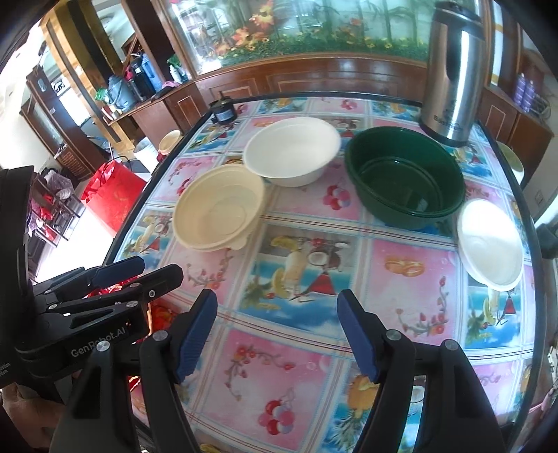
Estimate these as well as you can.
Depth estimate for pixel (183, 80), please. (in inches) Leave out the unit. 42.0
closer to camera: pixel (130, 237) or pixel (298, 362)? pixel (298, 362)
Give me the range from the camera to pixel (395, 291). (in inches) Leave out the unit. 8.5
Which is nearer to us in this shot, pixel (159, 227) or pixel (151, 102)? pixel (159, 227)
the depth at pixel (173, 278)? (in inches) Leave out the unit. 5.5
